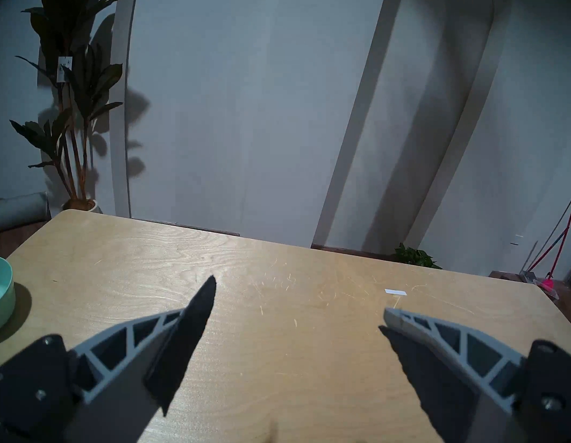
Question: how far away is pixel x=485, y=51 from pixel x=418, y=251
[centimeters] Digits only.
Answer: 137.6

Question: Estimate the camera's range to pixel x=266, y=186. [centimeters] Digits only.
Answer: 157.8

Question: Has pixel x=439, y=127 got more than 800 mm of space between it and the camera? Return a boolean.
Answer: true

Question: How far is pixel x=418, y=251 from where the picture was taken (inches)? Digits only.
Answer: 67.3

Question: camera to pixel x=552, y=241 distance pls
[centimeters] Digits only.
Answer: 215.4

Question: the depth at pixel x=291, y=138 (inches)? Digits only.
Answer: 57.2

